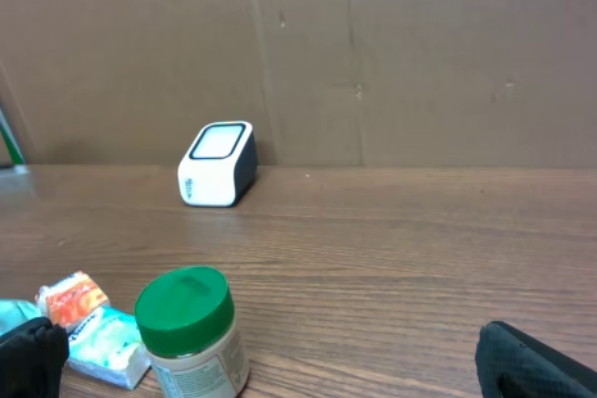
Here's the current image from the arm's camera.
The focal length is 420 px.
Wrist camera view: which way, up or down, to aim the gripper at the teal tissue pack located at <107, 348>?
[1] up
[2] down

2

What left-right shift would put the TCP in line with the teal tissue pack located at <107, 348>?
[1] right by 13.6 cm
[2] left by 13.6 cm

2

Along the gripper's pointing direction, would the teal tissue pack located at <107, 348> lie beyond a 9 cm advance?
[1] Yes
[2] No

1

